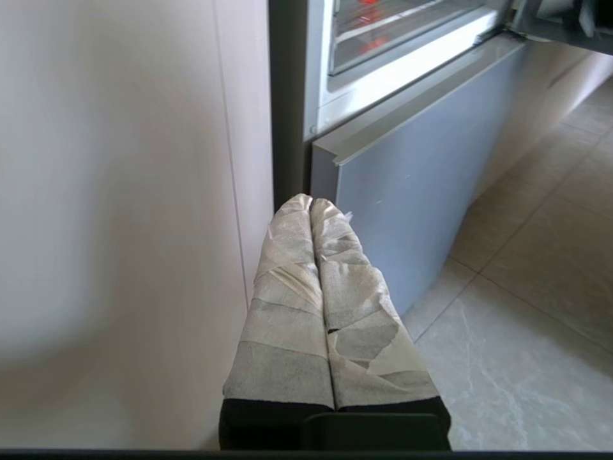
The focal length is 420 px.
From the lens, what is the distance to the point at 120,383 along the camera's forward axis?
21.76 inches

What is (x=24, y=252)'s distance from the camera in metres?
0.349

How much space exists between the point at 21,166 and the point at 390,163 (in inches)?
18.62

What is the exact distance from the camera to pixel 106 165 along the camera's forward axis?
36.8cm

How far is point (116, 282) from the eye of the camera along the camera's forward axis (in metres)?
0.453

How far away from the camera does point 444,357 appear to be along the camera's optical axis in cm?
123.4

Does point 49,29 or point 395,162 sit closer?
point 49,29

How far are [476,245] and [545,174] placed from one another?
57.7 centimetres

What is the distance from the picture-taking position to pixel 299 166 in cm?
58.1

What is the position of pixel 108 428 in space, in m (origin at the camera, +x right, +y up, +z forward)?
(-0.293, -0.294, 0.589)

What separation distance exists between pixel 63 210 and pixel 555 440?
1.249 meters

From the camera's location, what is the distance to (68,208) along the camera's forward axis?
36.1cm

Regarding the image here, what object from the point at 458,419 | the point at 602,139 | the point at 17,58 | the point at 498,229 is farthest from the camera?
the point at 602,139

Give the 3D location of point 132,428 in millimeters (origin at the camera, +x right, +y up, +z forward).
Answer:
(-277, -317, 638)

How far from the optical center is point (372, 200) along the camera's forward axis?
0.651 meters

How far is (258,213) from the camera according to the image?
0.596 metres

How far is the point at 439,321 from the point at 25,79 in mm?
1261

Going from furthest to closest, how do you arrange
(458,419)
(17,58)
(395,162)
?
(458,419) > (395,162) > (17,58)

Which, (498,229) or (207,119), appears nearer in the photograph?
(207,119)

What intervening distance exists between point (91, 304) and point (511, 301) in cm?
130.7

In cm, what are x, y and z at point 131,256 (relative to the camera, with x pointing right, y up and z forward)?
(-19.4, -2.9, 45.0)

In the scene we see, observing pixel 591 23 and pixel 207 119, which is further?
pixel 591 23

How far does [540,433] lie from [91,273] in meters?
1.170
